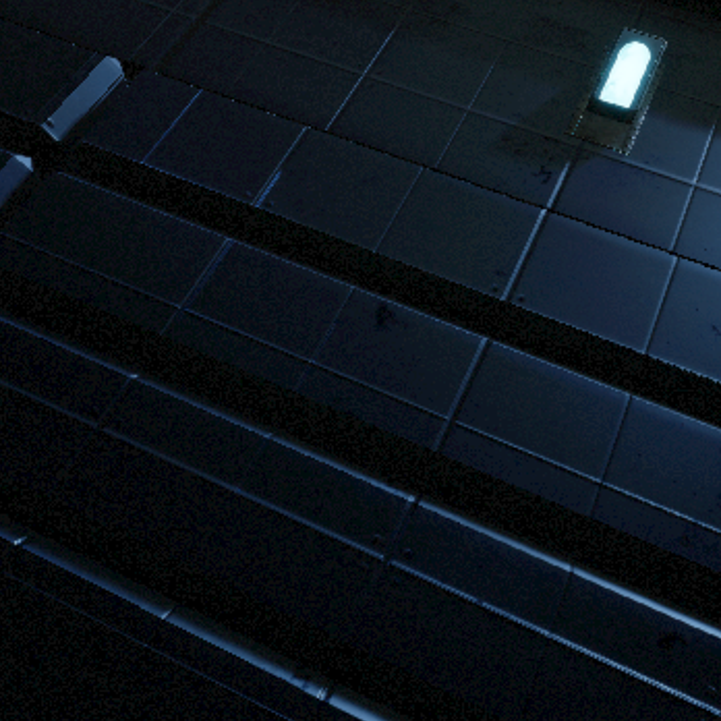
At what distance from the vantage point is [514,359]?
11.0 ft

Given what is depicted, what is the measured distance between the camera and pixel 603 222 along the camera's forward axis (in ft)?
13.4

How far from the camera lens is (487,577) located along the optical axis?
279 cm

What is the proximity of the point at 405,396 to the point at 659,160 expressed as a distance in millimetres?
2455

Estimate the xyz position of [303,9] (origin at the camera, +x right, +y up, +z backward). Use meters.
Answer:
(-0.40, 2.47, -5.07)

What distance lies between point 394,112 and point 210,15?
1736mm

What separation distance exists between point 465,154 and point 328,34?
144cm

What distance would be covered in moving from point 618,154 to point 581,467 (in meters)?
2.30

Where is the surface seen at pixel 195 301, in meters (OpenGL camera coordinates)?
(-0.85, 0.29, -3.53)

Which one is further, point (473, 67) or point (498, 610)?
point (473, 67)

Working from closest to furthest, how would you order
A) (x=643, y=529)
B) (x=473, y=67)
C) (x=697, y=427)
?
(x=643, y=529), (x=697, y=427), (x=473, y=67)

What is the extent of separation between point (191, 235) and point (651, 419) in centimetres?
259

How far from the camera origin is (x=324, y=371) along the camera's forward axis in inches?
130

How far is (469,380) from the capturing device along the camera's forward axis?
10.8 ft

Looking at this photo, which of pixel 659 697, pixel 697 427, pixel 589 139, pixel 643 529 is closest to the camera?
pixel 659 697

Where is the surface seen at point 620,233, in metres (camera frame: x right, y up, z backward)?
(1.55, 0.73, -4.03)

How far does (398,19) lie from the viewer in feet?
16.4

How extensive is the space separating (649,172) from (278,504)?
312cm

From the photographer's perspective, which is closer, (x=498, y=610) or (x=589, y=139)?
(x=498, y=610)

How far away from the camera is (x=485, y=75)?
15.5 feet

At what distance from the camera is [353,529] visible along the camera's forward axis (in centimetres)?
290

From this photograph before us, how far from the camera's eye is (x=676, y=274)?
11.8ft

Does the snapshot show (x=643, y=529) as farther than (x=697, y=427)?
No
